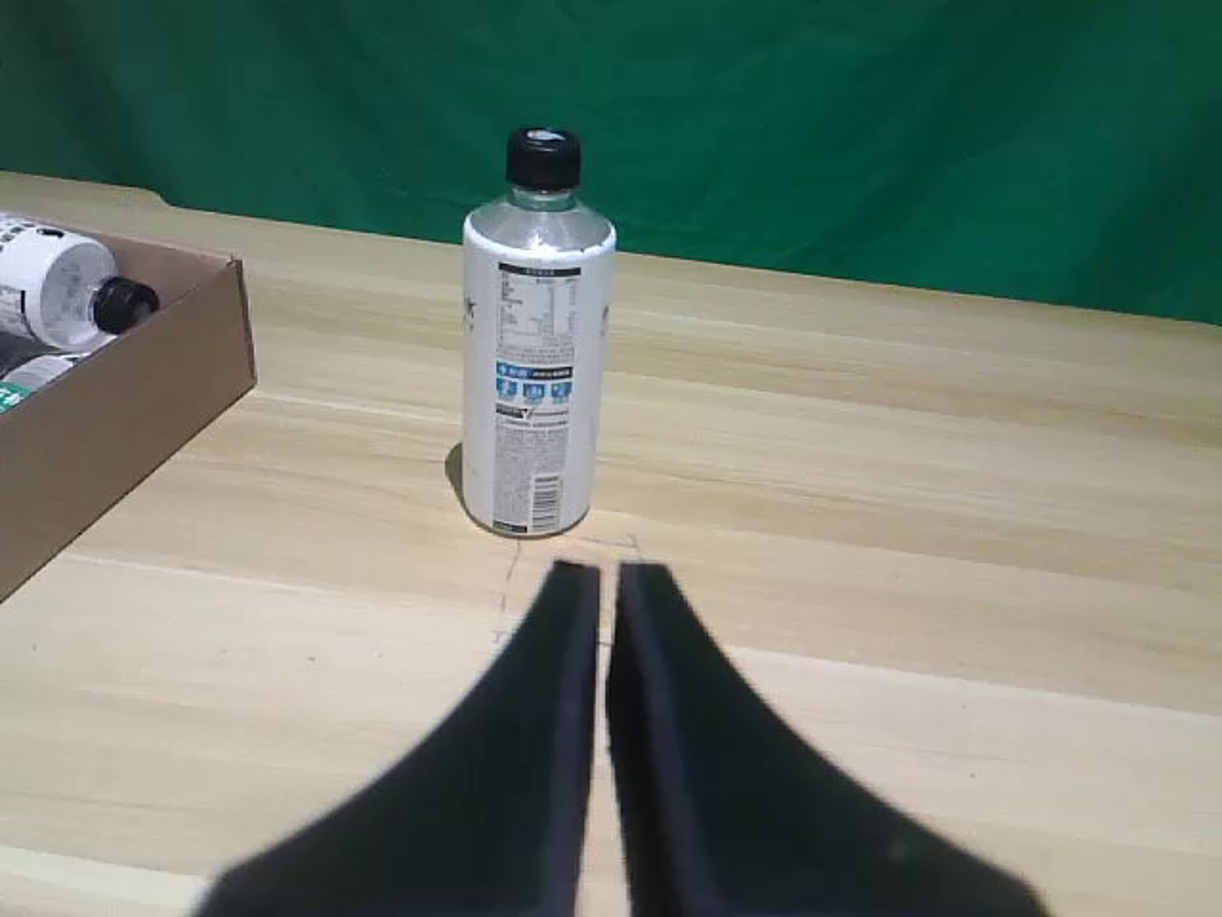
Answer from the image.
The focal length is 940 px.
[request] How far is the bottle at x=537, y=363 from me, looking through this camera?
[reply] 40.1cm
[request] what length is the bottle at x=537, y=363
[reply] 19.0cm
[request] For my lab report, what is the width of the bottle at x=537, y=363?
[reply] 6.1cm
